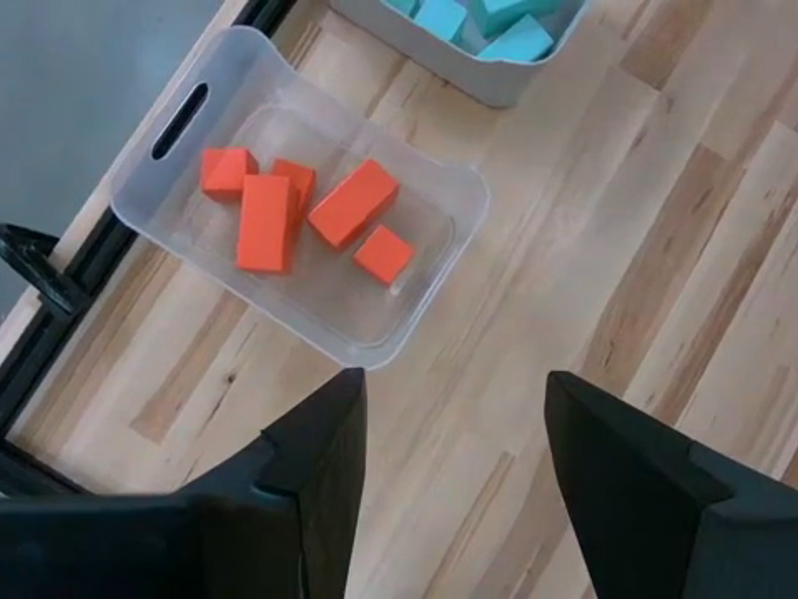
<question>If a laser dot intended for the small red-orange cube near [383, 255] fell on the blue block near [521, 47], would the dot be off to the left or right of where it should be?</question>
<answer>right</answer>
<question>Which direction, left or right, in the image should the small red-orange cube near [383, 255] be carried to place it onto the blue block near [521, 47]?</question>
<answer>right</answer>
